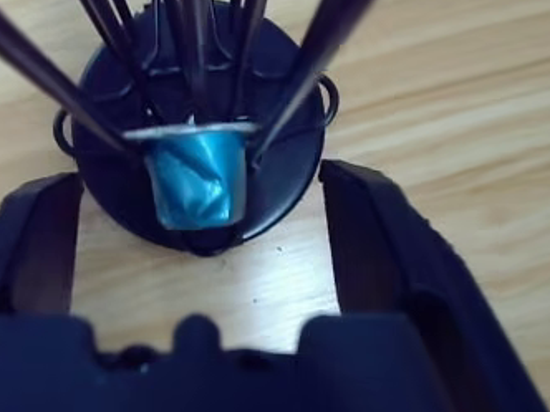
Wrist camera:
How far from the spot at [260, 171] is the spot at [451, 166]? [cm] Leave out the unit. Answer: 8.6
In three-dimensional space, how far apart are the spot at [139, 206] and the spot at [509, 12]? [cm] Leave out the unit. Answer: 18.9
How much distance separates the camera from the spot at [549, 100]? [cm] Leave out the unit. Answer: 24.3
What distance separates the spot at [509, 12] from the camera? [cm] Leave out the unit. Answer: 24.3
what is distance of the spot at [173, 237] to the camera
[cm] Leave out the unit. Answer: 20.9
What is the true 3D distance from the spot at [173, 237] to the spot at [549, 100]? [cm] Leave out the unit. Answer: 18.0
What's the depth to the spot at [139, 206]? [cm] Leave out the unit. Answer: 20.7
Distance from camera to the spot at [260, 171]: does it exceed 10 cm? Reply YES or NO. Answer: YES
